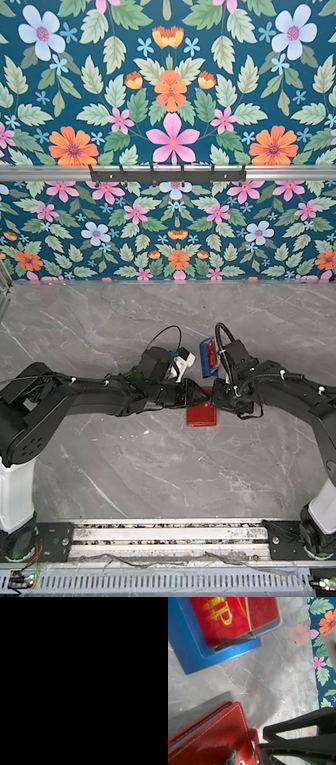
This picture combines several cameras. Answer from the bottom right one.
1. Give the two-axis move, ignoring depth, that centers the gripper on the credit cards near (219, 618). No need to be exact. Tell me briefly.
Go 1 inch left and 4 inches up.
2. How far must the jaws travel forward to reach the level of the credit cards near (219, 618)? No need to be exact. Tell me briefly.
About 1 inch along the axis.
